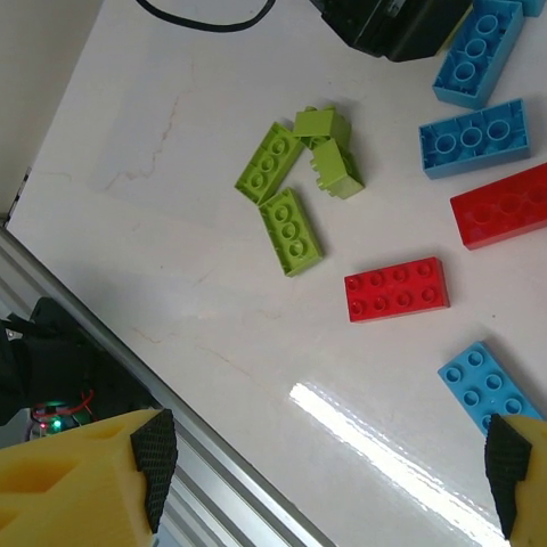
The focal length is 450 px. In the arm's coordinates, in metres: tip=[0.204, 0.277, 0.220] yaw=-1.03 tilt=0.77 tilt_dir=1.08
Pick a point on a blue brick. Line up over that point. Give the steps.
Blue brick: at (478, 381)
Going straight down, the gripper lands at: (474, 381)
Offset right in the picture ≈ 0.002 m
Offset up in the picture ≈ 0.000 m
Picture right, in the arm's axes = (cos(yaw), sin(yaw)) = (cos(-1.03), sin(-1.03)) = (0.515, -0.857)
Picture up, in the arm's axes = (-sin(yaw), cos(yaw)) = (0.857, 0.515)
Move = offset right × picture right + offset up × picture up = 0.002 × (0.515, -0.857) + 0.000 × (0.857, 0.515) = (0.001, -0.002) m
New position = tip + move = (0.204, 0.277) + (0.001, -0.002) = (0.205, 0.275) m
Length of the move = √(0.001² + (-0.002)²) = 0.002 m
Already lined up (within 0.02 m)? 0.002 < 0.02, so yes
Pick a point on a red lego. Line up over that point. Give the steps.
Red lego: at (530, 199)
Going straight down, the gripper lands at: (474, 381)
Offset right in the picture ≈ 0.037 m
Offset up in the picture ≈ 0.103 m
Picture right, in the arm's axes = (cos(yaw), sin(yaw)) = (cos(-1.03), sin(-1.03)) = (0.515, -0.857)
Picture up, in the arm's axes = (-sin(yaw), cos(yaw)) = (0.857, 0.515)
Move = offset right × picture right + offset up × picture up = 0.037 × (0.515, -0.857) + 0.103 × (0.857, 0.515) = (0.107, 0.021) m
New position = tip + move = (0.204, 0.277) + (0.107, 0.021) = (0.311, 0.298) m
Length of the move = √(0.107² + 0.021²) = 0.109 m
Already lined up (within 0.02 m)? 0.109 ≥ 0.02, so no
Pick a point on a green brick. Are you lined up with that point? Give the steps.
Green brick: at (295, 244)
Going straight down, the gripper lands at: (474, 381)
Offset right in the picture ≈ -0.127 m
Offset up in the picture ≈ 0.097 m
Picture right, in the arm's axes = (cos(yaw), sin(yaw)) = (cos(-1.03), sin(-1.03)) = (0.515, -0.857)
Picture up, in the arm's axes = (-sin(yaw), cos(yaw)) = (0.857, 0.515)
Move = offset right × picture right + offset up × picture up = -0.127 × (0.515, -0.857) + 0.097 × (0.857, 0.515) = (0.018, 0.159) m
New position = tip + move = (0.204, 0.277) + (0.018, 0.159) = (0.222, 0.436) m
Length of the move = √(0.018² + 0.159²) = 0.160 m
Lined up (within 0.02 m)? 0.160 ≥ 0.02, so no
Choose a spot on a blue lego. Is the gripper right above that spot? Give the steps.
Blue lego: at (484, 40)
Going straight down, the gripper lands at: (474, 381)
Offset right in the picture ≈ 0.019 m
Offset up in the picture ≈ 0.212 m
Picture right, in the arm's axes = (cos(yaw), sin(yaw)) = (cos(-1.03), sin(-1.03)) = (0.515, -0.857)
Picture up, in the arm's axes = (-sin(yaw), cos(yaw)) = (0.857, 0.515)
Move = offset right × picture right + offset up × picture up = 0.019 × (0.515, -0.857) + 0.212 × (0.857, 0.515) = (0.191, 0.093) m
New position = tip + move = (0.204, 0.277) + (0.191, 0.093) = (0.395, 0.370) m
Length of the move = √(0.191² + 0.093²) = 0.212 m
Lined up (within 0.02 m)? 0.212 ≥ 0.02, so no
